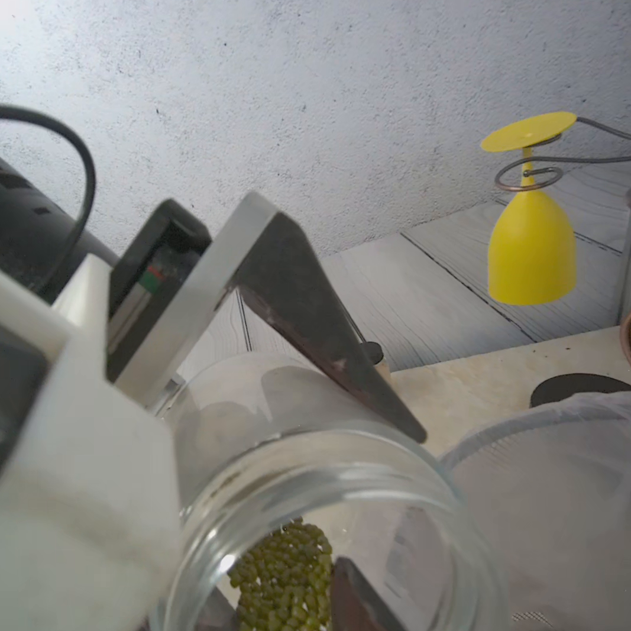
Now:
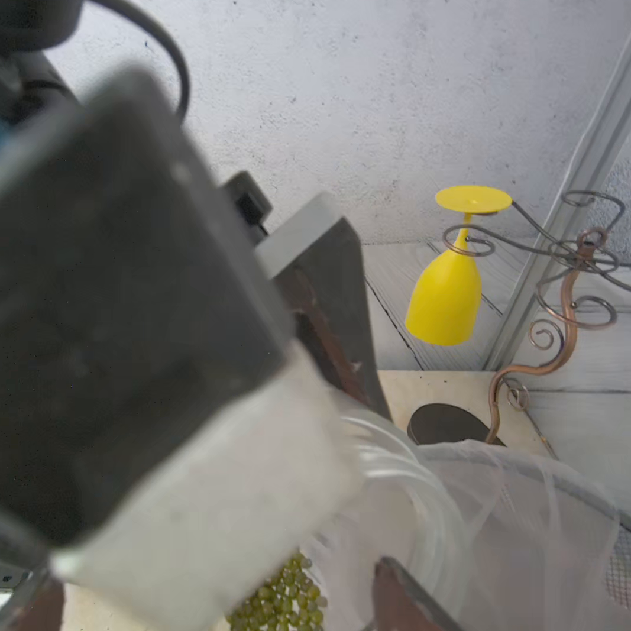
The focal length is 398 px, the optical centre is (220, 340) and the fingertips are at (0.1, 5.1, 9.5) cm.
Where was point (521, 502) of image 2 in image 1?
out of view
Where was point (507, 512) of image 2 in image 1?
out of view
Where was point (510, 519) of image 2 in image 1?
out of view
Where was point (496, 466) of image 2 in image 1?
[624, 419]
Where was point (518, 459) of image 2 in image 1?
out of view
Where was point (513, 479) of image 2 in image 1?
out of view
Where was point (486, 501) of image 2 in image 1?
[626, 467]
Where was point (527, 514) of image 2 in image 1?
out of view
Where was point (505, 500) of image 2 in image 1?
out of view
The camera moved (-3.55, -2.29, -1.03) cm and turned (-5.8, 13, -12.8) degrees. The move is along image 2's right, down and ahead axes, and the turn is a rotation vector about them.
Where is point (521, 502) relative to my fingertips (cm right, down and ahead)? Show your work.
Match in image 1: out of view, so can't triangulate
Estimated depth ~ 26.3 cm
Right of the camera ~ 20.0 cm
Down from the camera ~ 10.0 cm
Offset = (right, down, depth) - fingertips = (20.0, 10.0, 26.3) - (0.1, 5.1, 9.5) = (19.9, 4.9, 16.8) cm
Between the fingers? no
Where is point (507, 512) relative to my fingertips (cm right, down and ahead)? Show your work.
Match in image 1: out of view, so can't triangulate
Estimated depth ~ 26.7 cm
Right of the camera ~ 19.3 cm
Down from the camera ~ 10.7 cm
Offset = (right, down, depth) - fingertips = (19.3, 10.7, 26.7) - (0.1, 5.1, 9.5) = (19.2, 5.6, 17.2) cm
Between the fingers? no
